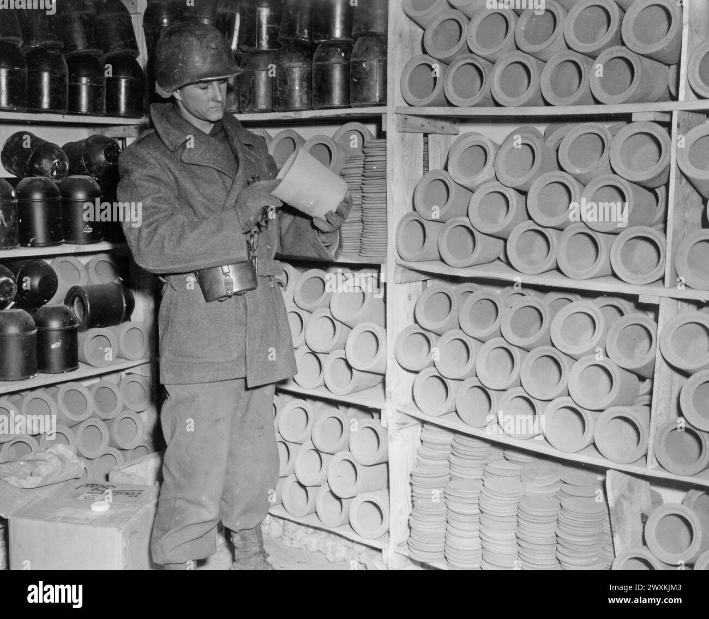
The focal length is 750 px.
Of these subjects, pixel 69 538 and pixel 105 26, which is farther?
pixel 105 26

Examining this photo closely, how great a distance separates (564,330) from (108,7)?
2.92 m

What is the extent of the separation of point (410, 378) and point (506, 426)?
0.59m

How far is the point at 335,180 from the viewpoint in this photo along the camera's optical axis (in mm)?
3059

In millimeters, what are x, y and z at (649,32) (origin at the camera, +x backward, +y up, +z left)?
(-2850, 1055, -1124)

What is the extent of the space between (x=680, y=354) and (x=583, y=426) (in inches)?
20.9

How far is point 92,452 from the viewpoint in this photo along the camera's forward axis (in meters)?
4.30

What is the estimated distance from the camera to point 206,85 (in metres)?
3.00

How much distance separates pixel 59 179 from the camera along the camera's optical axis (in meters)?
4.06

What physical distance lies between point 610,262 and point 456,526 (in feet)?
4.55

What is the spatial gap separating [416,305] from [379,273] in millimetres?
447

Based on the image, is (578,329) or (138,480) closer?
(578,329)

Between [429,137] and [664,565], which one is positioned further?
[429,137]

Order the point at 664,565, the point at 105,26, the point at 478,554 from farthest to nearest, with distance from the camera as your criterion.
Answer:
the point at 105,26 → the point at 478,554 → the point at 664,565

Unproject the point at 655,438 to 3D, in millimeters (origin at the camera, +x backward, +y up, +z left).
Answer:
(-2877, -498, -1160)

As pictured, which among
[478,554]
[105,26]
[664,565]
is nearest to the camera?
[664,565]

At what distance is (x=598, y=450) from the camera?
3.08 m

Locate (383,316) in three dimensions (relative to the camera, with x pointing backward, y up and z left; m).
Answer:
(-3.84, -0.04, -0.15)

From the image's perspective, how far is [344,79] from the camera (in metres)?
3.60

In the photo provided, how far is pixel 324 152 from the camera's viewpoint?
3.77 meters

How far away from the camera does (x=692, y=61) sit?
2684 mm

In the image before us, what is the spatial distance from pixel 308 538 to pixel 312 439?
21.2 inches

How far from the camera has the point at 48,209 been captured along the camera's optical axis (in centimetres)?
385
